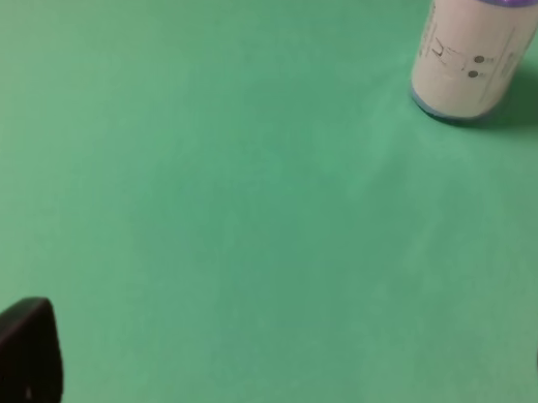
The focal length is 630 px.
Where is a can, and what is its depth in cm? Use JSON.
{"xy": [471, 34], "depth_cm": 35.8}
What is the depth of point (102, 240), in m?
0.371
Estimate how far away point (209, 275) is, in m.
0.359
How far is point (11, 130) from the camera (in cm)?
41.8
